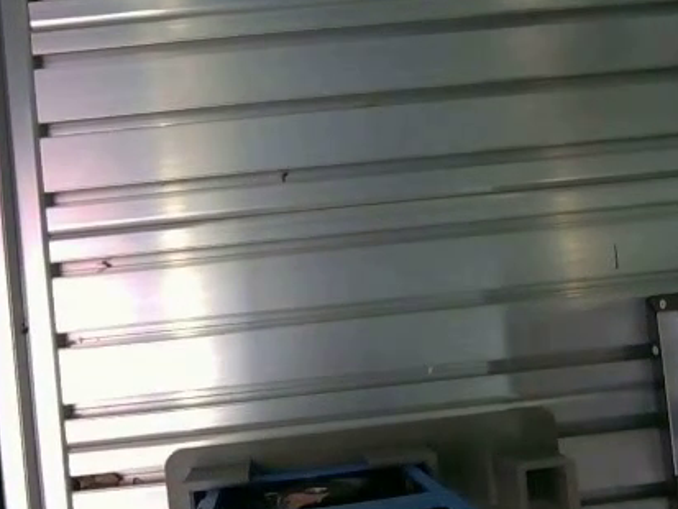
**Camera distance of the spot at pixel [142, 160]?**
0.368 m

**Need depth of the spot at pixel [148, 77] from the camera.**
0.374 m

**The spot at pixel [69, 491] is how far from the camera?**
0.342 m

**please estimate depth for the spot at pixel [43, 463]**
0.341 m

**Estimate depth: the spot at pixel [230, 337].**
0.360 m

**Next, the distance between the spot at pixel [583, 99] and the spot at pixel [230, 337].**
0.247 m

**Tell me how far into the scene the spot at pixel [583, 99] sits, measured from the camera.**
0.397 m

